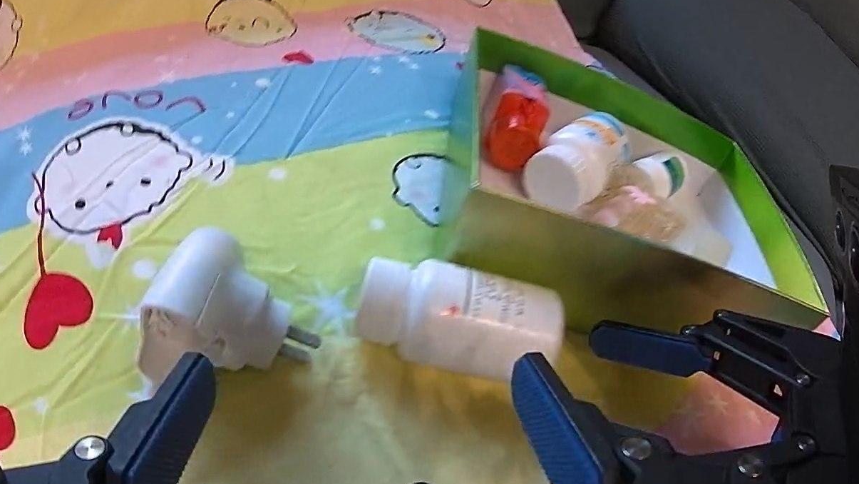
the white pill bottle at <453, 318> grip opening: 4.1 cm
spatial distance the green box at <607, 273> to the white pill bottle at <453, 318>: 8.0 cm
